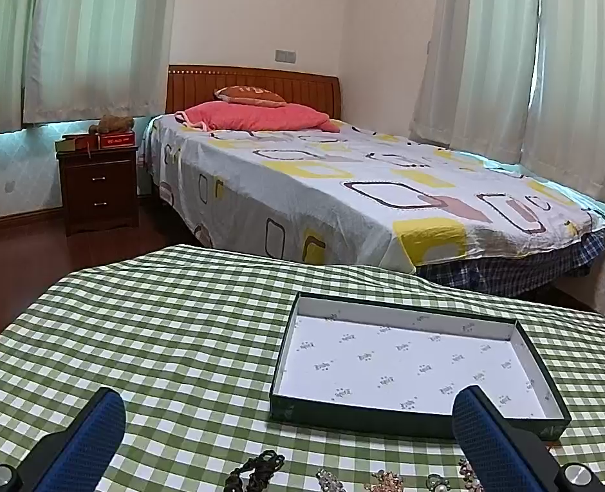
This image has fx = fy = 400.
<question>In terms of depth, which comes first from the camera: the spot at pixel (571, 37) or the spot at pixel (40, 66)?</question>
<answer>The spot at pixel (571, 37).</answer>
<question>What's the difference between how far the spot at pixel (17, 172) is and how far the spot at pixel (352, 468) is from the camera, in centimeters? Write numbers in words.</question>
<answer>One hundred sixty-four centimetres.</answer>
<question>Say how far the spot at pixel (571, 37) is from the spot at pixel (537, 141). Use centimeters. Write numbers in words.</question>
<answer>Fifty-nine centimetres.</answer>
<question>How far away from the viewer does the spot at pixel (533, 60) sit, in centimeters? Write numbers in words.</question>
<answer>One hundred sixty-three centimetres.</answer>
<question>what is distance of the spot at pixel (537, 141) to the camera
Use centimeters. Write numbers in words.</question>
<answer>One hundred sixty-eight centimetres.</answer>
<question>How far is the spot at pixel (376, 469) from me, looking through this camera, in centimeters? Write numbers in words.</question>
<answer>Thirty-one centimetres.</answer>
